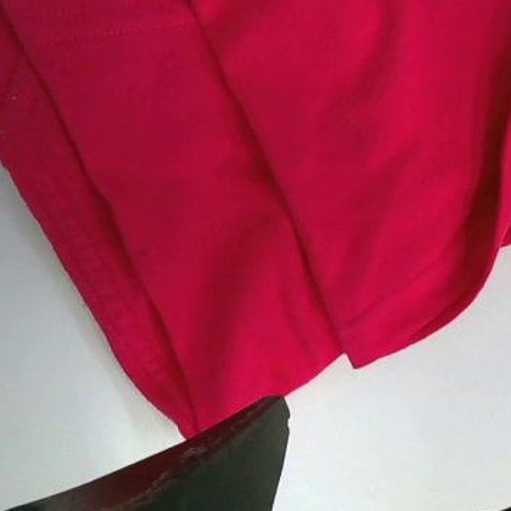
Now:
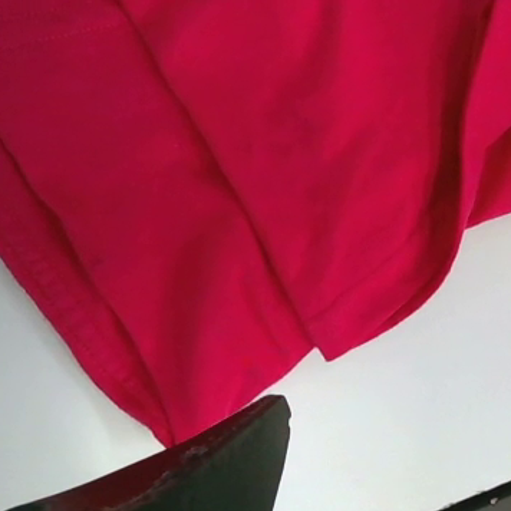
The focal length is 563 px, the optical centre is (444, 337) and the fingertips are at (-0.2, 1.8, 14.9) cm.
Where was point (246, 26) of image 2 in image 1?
[308, 34]
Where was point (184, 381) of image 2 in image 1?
[214, 377]
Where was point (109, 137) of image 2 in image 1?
[167, 131]
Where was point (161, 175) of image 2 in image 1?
[212, 172]
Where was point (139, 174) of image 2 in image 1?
[192, 169]
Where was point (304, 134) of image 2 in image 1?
[353, 143]
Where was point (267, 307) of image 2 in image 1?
[301, 310]
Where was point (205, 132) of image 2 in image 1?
[259, 133]
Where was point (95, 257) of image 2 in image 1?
[141, 248]
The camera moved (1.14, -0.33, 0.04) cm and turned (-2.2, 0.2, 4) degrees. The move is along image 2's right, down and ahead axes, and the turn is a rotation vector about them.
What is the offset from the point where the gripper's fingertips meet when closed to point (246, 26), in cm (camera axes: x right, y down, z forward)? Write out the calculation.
Same point in image 1: (308, 34)
Lens distortion: small
With the camera's turn undone = (308, 34) rotated by (2.2, -0.2, -4) degrees = (281, 16)
Disparity in x = 281 − 246 = 35 px
Pixels from centre = 281 − 444 = -163 px
Depth = (focal length × move right − pixels from centre × move ahead) / disparity = (563 × 1.14 − (-163) × 0.04) / 35 = (641.82 − (-6.52)) / 35 = 648.34 / 35 = 18.5 cm
Right of the camera ≈ -6.6 cm
Down from the camera ≈ -10.4 cm
From the fingertips = (right, down, depth) − fingertips = (-6.6, -10.4, 18.5) − (-0.2, 1.8, 14.9) = (-6.4, -12.2, 3.6) cm
If I closed now, would that point be between the fingertips? no
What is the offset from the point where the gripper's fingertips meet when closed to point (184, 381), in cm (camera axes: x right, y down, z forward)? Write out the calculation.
Same point in image 1: (214, 377)
Lens distortion: small
With the camera's turn undone = (214, 377) rotated by (2.2, -0.2, -4) degrees = (215, 371)
Disparity in x = 215 − 184 = 31 px
Pixels from centre = 215 − 444 = -229 px
Depth = (focal length × move right − pixels from centre × move ahead) / disparity = (563 × 1.14 − (-229) × 0.04) / 31 = (641.82 − (-9.16)) / 31 = 650.98 / 31 = 21.0 cm
Right of the camera = (x − centre x) × depth / focal length = (184 − 444) × 21.0 / 563 = -9.7 cm
Down from the camera = (y − centre y) × depth / focal length = (381 − 337) × 21.0 / 563 = 1.6 cm
From the fingertips = (right, down, depth) − fingertips = (-9.7, 1.6, 21.0) − (-0.2, 1.8, 14.9) = (-9.5, -0.2, 6.1) cm
If I closed now, would that point be between the fingertips? no
